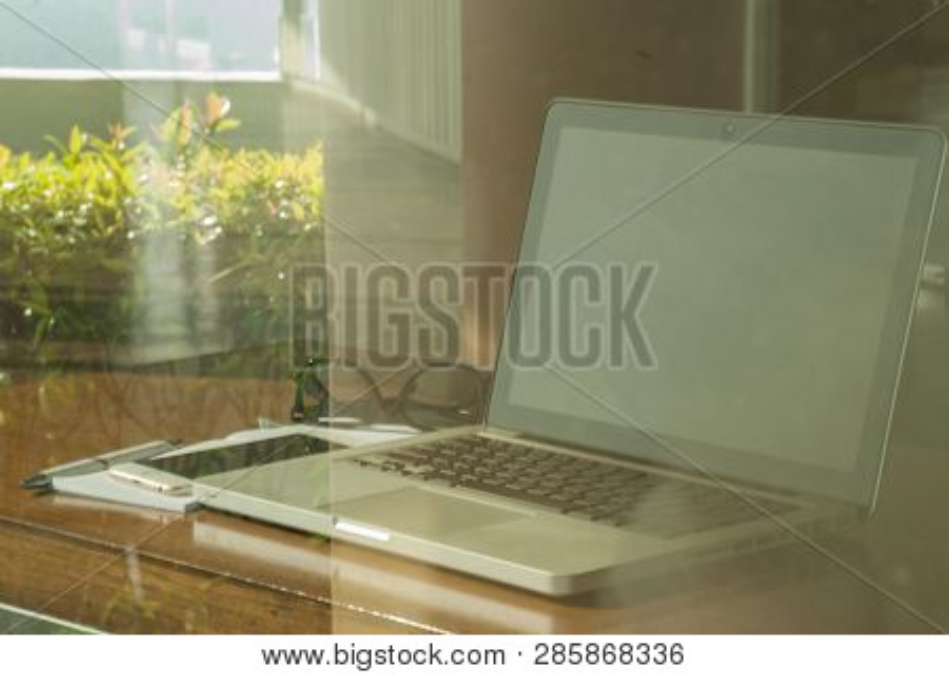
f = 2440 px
Q: Tell me: the laptop trackpad or the white pen, which is nearer the camera?
A: laptop trackpad
Q: Tell me: the point at (64, 418) or the eyeglasses, which is nearer the camera?
A: eyeglasses
Q: Tell me: the point at (302, 294) or the point at (764, 300), which is nearer the camera?
A: point at (764, 300)
Q: I'd like to know the distance between the laptop trackpad at (422, 513) and the laptop keyboard at (572, 486). I need it in feet.
A: 0.3
Q: Let me know the depth of the laptop keyboard. I need it in feet.
A: 4.9
Q: What's the spatial distance between the white pen at (100, 462) and the eyeglasses at (403, 405)? I need it in feet.
A: 1.1
Q: Next, the distance between the laptop at (682, 372) and the point at (764, 300). I need it in feet.
A: 0.2
Q: Identify whichever of the laptop at (682, 372) and the point at (277, 285) lies farther from the camera.
A: point at (277, 285)
